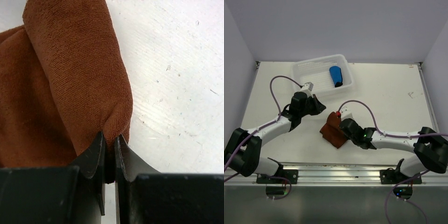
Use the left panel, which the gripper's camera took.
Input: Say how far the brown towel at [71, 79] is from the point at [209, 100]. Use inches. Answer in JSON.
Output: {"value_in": 6.5}
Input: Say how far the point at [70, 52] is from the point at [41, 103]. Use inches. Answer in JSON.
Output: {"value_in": 2.3}
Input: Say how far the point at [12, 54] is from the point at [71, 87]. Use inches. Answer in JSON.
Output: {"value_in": 2.7}
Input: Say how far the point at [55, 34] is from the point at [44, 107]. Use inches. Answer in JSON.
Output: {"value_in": 2.5}
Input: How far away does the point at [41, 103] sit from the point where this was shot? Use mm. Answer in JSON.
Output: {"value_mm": 167}
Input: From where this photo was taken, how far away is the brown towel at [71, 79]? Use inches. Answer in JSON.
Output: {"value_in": 5.4}
